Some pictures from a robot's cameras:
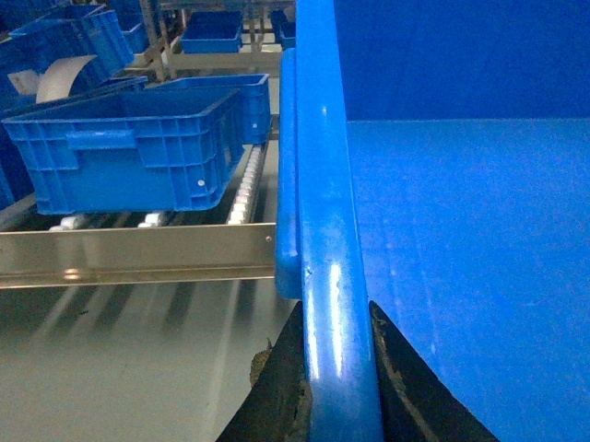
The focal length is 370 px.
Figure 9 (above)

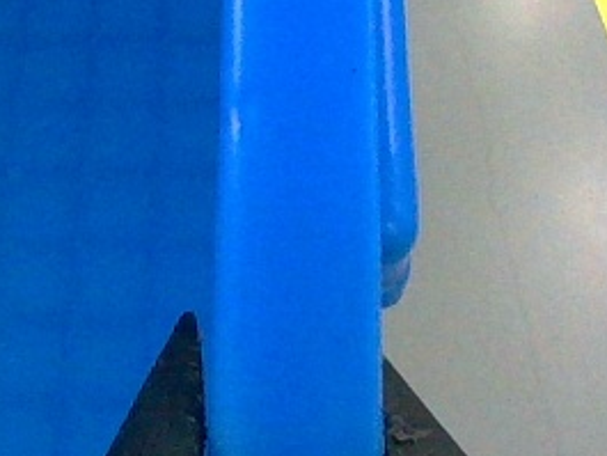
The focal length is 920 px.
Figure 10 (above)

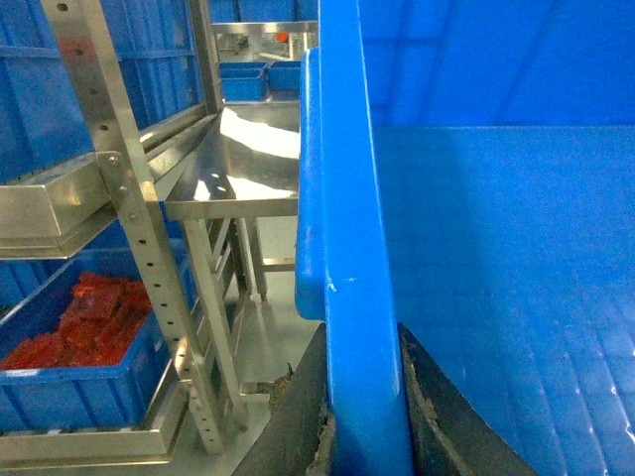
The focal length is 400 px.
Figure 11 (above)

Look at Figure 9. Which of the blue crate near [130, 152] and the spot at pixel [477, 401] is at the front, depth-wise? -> The spot at pixel [477, 401].
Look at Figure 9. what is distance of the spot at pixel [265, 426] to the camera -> Approx. 6.1cm.
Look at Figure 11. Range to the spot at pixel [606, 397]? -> Approx. 22.5cm.
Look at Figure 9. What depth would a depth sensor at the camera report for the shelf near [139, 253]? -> Approx. 58.1cm.
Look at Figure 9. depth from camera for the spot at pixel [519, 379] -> Approx. 21.7cm.
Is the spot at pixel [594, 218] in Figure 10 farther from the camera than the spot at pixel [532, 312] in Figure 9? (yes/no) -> Yes.
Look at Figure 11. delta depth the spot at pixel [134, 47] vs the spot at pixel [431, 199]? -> Approx. 53.8cm.
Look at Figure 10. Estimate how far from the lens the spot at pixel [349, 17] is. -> Approx. 9.2cm.
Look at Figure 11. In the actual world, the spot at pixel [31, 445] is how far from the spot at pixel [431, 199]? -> Approx. 94.2cm.
